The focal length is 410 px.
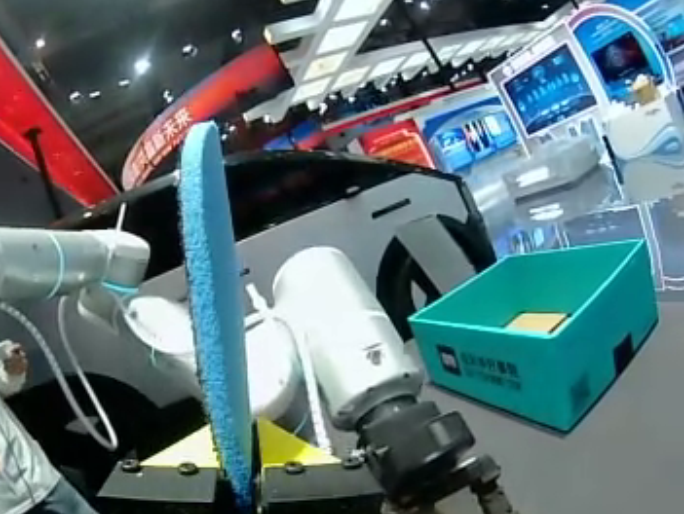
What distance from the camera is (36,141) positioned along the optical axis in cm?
518.3

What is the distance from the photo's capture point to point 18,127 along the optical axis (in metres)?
4.778

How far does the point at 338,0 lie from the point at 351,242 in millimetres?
5652

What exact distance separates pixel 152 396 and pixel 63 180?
5330mm

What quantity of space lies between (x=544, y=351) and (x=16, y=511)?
4.494 feet

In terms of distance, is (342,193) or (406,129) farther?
(406,129)

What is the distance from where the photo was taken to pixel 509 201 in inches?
247.14

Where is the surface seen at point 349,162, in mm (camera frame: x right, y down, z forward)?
(70, -671, 2914)

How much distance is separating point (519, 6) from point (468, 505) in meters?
10.331

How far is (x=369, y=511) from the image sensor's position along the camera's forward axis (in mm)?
76

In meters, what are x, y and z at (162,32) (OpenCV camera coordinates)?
(-2.620, -3.647, 5.421)

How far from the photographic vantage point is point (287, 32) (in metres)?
6.565

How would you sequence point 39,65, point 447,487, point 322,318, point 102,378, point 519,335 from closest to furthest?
point 447,487, point 322,318, point 519,335, point 102,378, point 39,65

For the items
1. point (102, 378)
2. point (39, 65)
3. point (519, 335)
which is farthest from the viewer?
point (39, 65)

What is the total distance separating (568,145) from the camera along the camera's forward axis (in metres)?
5.962

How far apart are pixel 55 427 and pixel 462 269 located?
264.0 centimetres

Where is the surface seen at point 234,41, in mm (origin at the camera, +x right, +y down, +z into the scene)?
(-1695, -3840, 6446)

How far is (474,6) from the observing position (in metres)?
7.572

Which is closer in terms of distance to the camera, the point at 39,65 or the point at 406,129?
the point at 39,65

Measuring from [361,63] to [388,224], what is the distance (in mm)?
5762

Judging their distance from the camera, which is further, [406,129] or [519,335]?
[406,129]

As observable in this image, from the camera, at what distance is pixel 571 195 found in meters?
5.445

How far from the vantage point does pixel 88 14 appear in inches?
172.00
